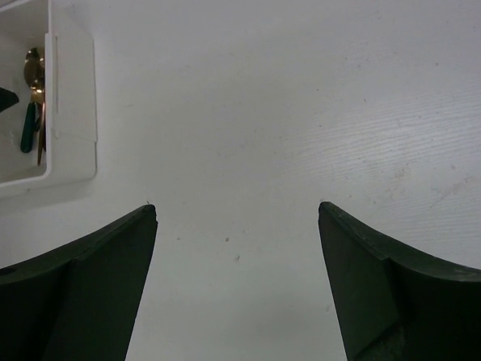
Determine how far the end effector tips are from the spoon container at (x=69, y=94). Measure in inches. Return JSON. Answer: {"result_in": 15.9}
